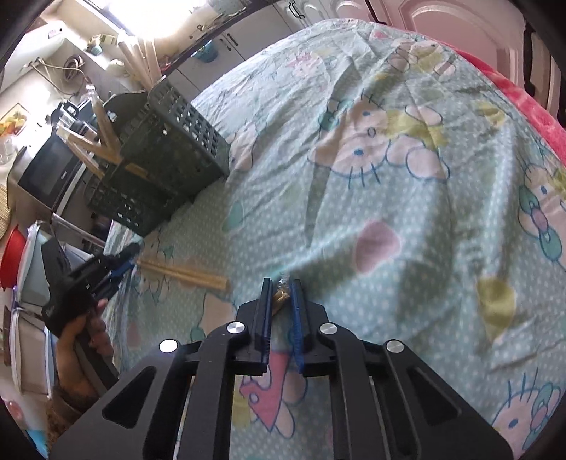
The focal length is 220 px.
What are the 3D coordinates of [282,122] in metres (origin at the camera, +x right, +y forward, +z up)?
(0.002, 0.204, 0.113)

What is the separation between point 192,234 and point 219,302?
8.5 centimetres

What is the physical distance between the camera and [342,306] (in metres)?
0.107

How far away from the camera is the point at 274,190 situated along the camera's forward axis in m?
0.170

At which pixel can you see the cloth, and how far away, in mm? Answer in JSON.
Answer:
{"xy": [407, 177], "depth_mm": 115}

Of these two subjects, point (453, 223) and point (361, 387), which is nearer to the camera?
point (361, 387)

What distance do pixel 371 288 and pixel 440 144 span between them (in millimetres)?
107

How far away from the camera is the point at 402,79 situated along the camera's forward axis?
0.146m

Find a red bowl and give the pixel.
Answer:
[12, 258]

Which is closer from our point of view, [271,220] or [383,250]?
[383,250]

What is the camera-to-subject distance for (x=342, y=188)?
0.453 feet

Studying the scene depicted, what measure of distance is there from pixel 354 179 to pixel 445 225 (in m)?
0.066

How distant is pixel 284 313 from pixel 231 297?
4.9 cm

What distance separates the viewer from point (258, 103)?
0.256 m

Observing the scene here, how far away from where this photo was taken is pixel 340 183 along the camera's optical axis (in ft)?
0.459

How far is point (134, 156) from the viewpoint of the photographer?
16.9 cm

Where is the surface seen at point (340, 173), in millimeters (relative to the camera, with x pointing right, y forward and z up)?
(41, 143, 41)

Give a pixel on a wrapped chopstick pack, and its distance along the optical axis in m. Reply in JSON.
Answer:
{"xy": [281, 295], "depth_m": 0.117}

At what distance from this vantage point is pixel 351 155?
0.473ft

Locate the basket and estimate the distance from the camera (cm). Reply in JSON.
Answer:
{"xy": [170, 142], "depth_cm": 17.0}

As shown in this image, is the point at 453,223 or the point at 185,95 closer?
the point at 453,223
